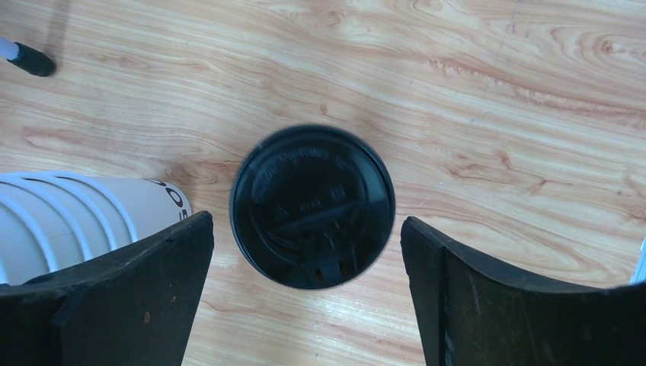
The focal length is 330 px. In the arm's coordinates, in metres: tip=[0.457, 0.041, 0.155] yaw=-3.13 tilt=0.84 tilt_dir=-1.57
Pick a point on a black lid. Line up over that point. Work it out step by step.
Black lid: at (312, 217)
Where the gripper would land: (307, 216)
Gap right in the picture ≈ 0.003 m
Gap up in the picture ≈ -0.001 m
Picture right, in the arm's axes = (cos(yaw), sin(yaw)) = (cos(-3.13), sin(-3.13)) = (-1.000, -0.012)
Picture up, in the arm's axes = (-sin(yaw), cos(yaw)) = (0.012, -1.000)
Move = gap right · picture right + gap up · picture up = 0.003 · (-1.000, -0.012) + (-0.001) · (0.012, -1.000) = (-0.003, 0.001) m
Goal = tip + move = (0.457, 0.041) + (-0.003, 0.001) = (0.454, 0.042) m
Distance to move = √((-0.003)² + 0.001²) = 0.003 m
Already lined up (within 0.02 m)? 0.003 < 0.02, so yes
